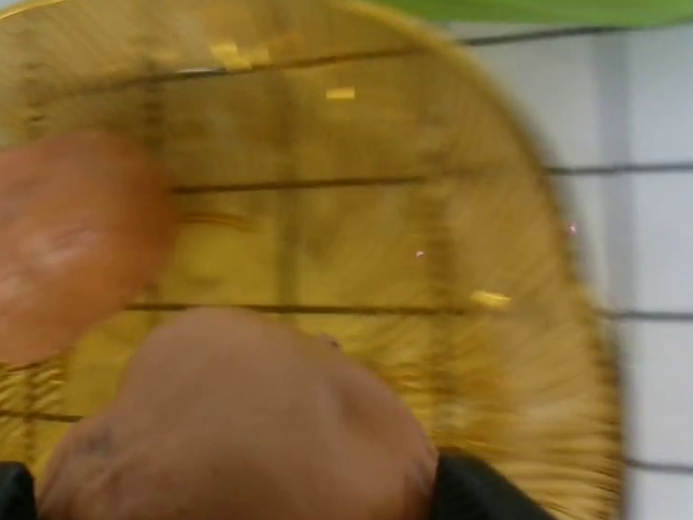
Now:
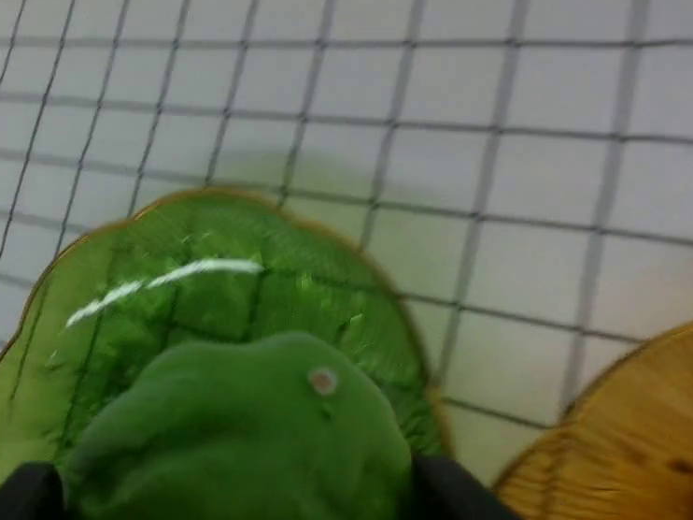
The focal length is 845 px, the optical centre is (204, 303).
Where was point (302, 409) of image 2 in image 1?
moved
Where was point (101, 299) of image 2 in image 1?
out of view
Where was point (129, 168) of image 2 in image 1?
out of view
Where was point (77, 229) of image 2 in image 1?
out of view
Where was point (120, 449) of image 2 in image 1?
on the gripper
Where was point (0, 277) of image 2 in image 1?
out of view
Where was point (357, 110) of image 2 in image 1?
out of view
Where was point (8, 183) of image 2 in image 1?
out of view
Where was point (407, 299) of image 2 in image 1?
out of view
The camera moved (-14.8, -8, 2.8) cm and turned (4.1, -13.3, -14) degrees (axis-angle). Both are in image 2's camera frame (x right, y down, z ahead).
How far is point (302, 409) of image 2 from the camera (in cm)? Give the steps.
Same point in image 1: it moved, so can't triangulate
Depth by eye ≈ 10.7 cm
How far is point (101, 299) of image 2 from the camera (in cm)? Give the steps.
Same point in image 1: out of view, so can't triangulate
Depth by eye ≈ 44.2 cm
